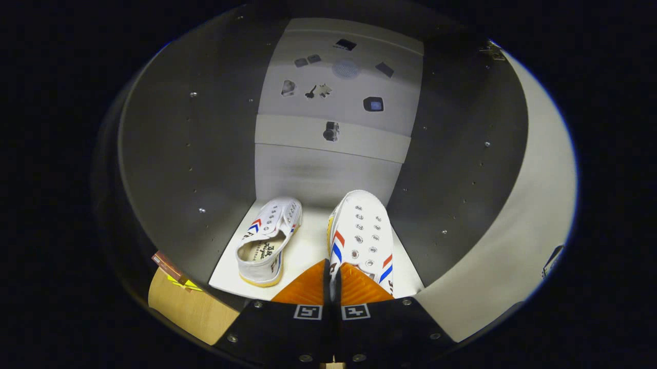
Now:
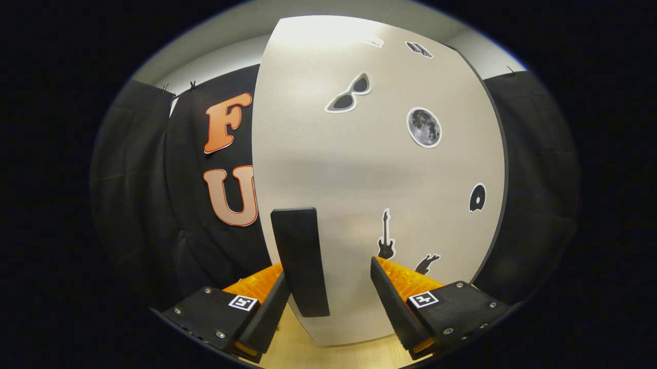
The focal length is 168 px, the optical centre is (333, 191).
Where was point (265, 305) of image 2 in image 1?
on the gripper
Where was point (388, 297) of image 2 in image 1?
on the gripper
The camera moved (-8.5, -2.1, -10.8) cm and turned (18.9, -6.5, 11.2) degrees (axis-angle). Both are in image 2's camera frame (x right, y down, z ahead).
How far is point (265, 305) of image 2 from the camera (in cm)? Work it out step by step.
Match in image 1: it moves with the camera, so can't triangulate
Estimated depth ≈ 7.3 cm
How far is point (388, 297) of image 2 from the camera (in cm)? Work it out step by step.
Match in image 1: it moves with the camera, so can't triangulate
Estimated depth ≈ 8.8 cm
